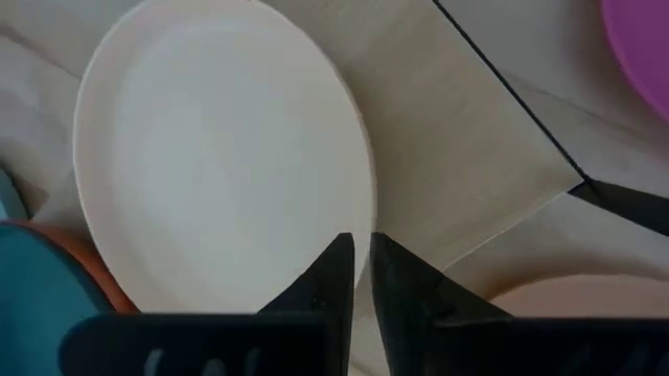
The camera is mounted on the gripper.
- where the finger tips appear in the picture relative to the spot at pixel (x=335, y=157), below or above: below
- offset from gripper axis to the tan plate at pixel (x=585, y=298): right 130 millimetres; down 66 millimetres
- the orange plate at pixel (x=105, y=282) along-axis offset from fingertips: 76 millimetres
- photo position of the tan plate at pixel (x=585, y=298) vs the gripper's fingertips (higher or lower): lower
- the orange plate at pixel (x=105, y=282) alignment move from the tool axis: left 151 millimetres; down 67 millimetres
